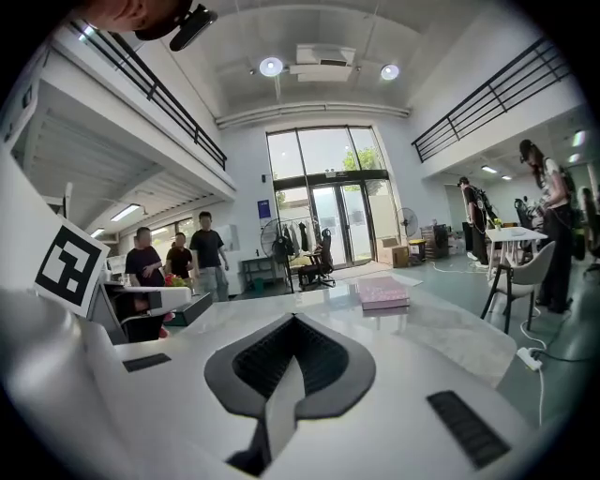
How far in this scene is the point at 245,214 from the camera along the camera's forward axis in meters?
3.373

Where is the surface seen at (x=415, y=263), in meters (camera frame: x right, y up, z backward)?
(2.824, -0.491, -2.724)

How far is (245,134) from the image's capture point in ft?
10.938

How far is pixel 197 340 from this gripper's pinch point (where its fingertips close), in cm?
47.2

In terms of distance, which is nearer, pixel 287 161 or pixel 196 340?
pixel 196 340

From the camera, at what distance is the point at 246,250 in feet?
11.063

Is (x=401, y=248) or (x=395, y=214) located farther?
(x=395, y=214)

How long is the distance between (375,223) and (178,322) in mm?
4317

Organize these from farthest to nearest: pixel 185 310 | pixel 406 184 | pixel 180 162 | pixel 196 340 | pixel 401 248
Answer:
pixel 406 184, pixel 401 248, pixel 180 162, pixel 185 310, pixel 196 340

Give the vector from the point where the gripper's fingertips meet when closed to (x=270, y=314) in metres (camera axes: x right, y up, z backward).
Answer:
(-0.092, -0.224, -0.402)

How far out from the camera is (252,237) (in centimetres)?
338.0

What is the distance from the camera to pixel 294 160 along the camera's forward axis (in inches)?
141.59

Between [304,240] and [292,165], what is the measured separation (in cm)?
213.9

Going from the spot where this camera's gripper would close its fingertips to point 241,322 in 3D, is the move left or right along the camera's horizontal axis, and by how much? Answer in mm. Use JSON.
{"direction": "left", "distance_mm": 194}

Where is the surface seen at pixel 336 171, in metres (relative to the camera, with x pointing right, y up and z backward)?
(1.110, 2.003, -3.587)

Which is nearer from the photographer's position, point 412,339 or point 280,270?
point 412,339

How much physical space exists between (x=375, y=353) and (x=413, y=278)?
2.606 meters

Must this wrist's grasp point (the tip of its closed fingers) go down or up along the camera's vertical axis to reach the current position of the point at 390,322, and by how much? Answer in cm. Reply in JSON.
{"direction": "down", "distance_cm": 17.4}

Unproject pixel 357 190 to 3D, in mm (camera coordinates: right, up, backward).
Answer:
(1739, 1481, -3662)

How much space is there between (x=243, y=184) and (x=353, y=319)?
149.01 inches

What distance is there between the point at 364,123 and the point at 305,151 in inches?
89.42

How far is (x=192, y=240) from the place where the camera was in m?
1.806

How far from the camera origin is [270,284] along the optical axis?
3.305 metres

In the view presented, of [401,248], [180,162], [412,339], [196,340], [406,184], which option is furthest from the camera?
[406,184]

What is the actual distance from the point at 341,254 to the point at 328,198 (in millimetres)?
1563

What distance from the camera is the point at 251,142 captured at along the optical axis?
3352 millimetres

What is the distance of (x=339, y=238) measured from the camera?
367.6cm
